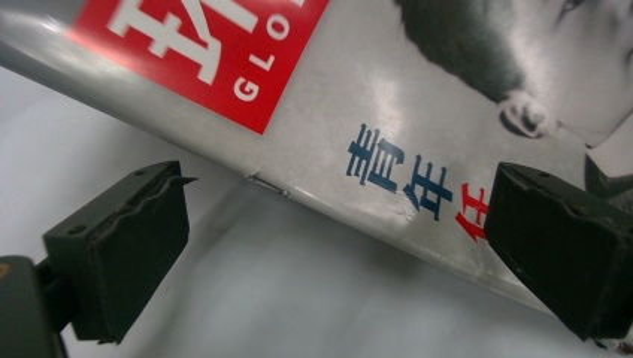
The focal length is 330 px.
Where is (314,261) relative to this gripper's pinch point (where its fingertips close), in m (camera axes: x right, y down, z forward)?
(-0.010, 0.022, 0.001)

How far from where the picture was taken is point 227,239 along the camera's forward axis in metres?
0.113

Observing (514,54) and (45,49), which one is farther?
(514,54)

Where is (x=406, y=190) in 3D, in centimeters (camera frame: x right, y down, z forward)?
(2.4, 0.3, 8.7)

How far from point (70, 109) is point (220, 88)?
9.0cm

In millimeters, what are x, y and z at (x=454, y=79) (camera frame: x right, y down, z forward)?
(43, -31, 101)

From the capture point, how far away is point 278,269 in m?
0.111

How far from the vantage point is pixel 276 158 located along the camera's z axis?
2.97 inches

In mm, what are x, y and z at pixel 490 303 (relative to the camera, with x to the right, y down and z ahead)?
(64, 46, 118)

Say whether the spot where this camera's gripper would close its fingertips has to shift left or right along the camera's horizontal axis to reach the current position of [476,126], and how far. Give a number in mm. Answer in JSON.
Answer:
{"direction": "right", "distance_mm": 41}

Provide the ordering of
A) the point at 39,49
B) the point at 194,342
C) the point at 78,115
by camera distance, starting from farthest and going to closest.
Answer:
1. the point at 78,115
2. the point at 194,342
3. the point at 39,49

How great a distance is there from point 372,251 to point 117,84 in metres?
0.093

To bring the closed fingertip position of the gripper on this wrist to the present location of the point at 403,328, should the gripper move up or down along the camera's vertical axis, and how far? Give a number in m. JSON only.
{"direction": "down", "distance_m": 0.043}

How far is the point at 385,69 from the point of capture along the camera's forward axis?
0.091 meters

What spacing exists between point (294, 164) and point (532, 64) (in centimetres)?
9.6

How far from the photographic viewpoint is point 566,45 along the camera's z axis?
0.121 m

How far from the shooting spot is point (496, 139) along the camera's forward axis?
103mm

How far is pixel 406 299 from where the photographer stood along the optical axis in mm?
114

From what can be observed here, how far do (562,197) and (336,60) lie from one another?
6.0 centimetres

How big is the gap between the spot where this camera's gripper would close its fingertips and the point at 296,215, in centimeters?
1.9

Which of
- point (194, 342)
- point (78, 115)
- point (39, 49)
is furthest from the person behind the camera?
point (78, 115)

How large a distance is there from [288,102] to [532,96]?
0.088 metres

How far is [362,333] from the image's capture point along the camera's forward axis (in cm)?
10.7

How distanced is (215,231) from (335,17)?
0.258 feet

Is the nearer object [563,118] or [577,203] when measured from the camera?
[577,203]

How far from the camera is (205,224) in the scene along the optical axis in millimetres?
114

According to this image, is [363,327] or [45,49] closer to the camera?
[45,49]
